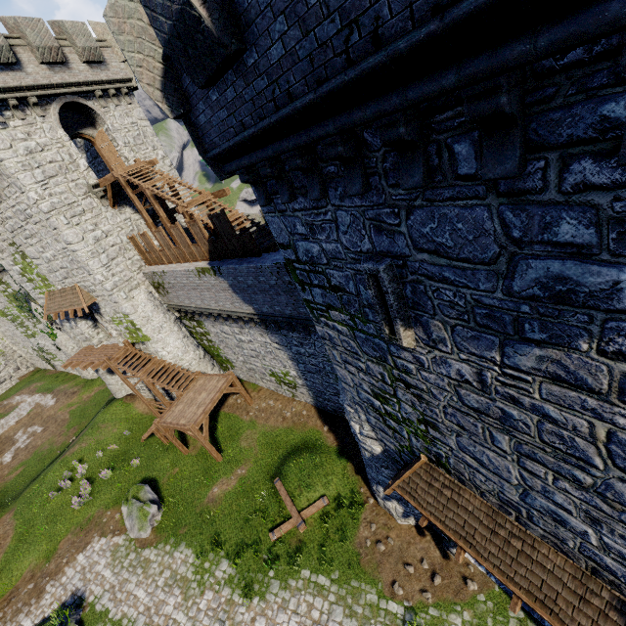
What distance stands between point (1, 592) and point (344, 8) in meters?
27.9

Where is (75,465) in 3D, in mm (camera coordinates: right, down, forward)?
(-16400, 10516, 21641)

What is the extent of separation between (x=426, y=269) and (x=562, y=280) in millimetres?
1650

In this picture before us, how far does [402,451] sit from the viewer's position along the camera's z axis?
31.9ft

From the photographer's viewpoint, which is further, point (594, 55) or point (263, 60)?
point (263, 60)

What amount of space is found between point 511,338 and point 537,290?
2.94 ft

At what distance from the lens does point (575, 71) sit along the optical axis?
91.1 inches

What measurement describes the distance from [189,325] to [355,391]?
1698 cm

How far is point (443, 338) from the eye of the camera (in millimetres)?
5176

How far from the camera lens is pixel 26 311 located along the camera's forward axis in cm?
3158

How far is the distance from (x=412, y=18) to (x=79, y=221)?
821 inches

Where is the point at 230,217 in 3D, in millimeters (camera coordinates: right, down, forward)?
(-4033, -4654, 15273)

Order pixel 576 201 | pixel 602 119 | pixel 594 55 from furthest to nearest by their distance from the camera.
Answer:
pixel 576 201 → pixel 602 119 → pixel 594 55

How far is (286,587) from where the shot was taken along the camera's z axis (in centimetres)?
1230

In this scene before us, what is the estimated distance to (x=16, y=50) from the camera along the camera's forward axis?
50.9ft

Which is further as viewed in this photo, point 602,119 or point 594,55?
point 602,119

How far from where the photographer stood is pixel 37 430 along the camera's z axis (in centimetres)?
2945

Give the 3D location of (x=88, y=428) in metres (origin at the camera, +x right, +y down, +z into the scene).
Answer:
(-17.78, 9.18, 24.80)

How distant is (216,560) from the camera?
1404 cm

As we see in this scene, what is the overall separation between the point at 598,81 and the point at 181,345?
2255 cm

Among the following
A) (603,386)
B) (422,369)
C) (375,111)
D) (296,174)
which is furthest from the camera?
(422,369)

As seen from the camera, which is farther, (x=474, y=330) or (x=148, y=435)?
(x=148, y=435)

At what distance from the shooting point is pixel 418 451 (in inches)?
345
